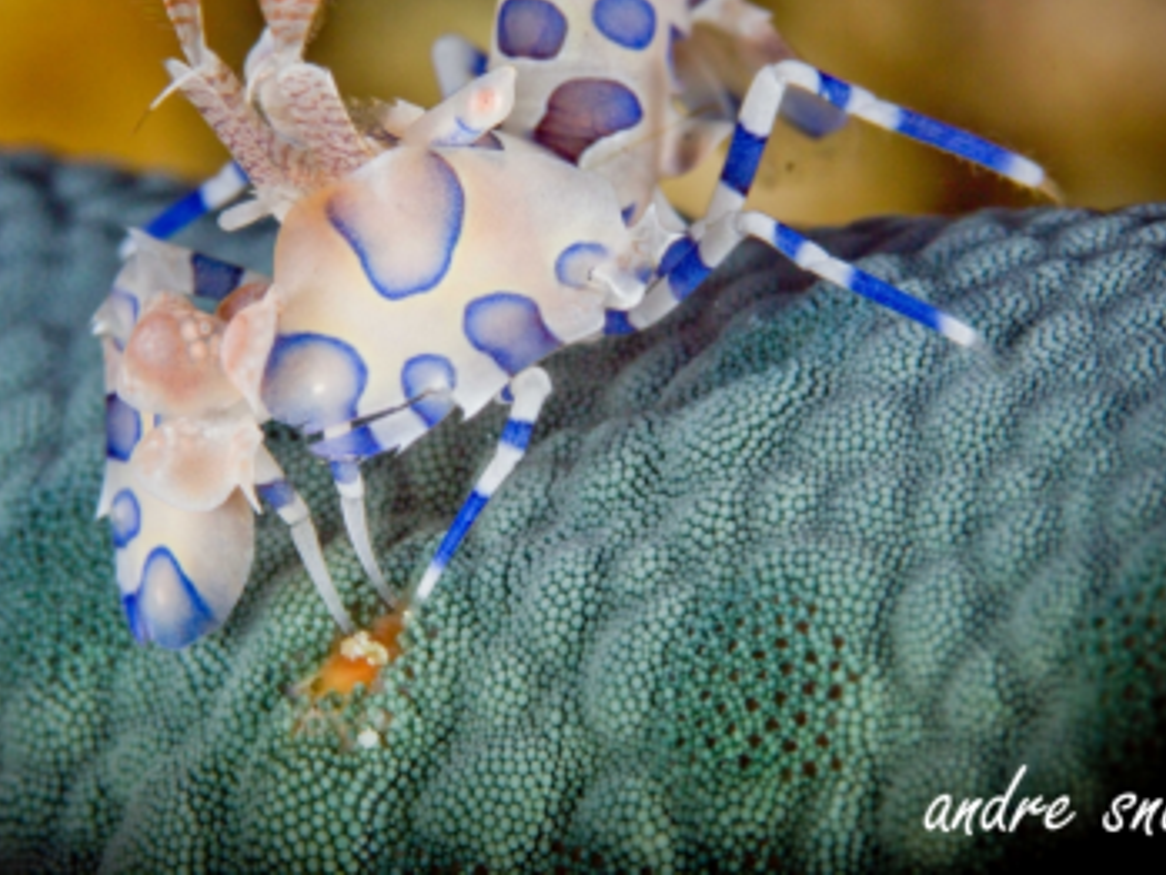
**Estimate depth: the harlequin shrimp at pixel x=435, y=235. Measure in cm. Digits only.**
5.5

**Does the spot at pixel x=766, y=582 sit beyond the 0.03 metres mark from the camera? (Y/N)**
Y

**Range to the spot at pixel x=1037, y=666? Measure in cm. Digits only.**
4.4

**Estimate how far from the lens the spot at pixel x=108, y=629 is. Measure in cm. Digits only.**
5.8

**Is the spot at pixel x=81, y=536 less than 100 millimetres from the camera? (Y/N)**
Y

